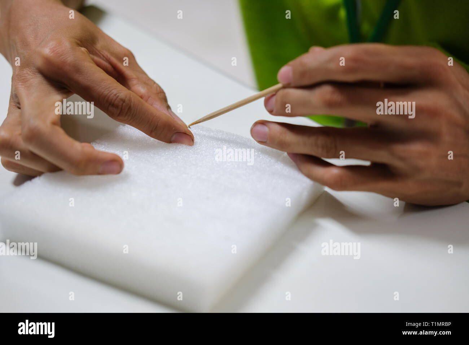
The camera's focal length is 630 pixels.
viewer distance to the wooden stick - 324 mm
